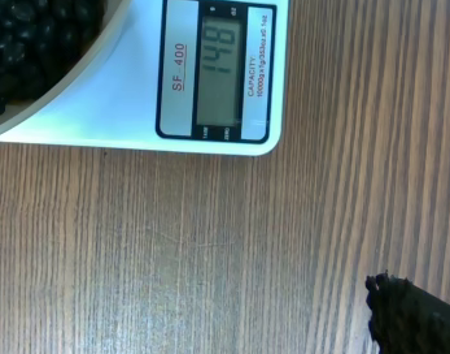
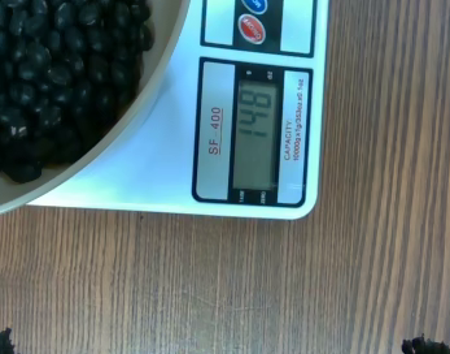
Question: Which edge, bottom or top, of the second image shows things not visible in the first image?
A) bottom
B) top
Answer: B) top

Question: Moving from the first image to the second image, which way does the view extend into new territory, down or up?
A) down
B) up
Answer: B) up

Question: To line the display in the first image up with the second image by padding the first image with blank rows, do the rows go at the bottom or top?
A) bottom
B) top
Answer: B) top

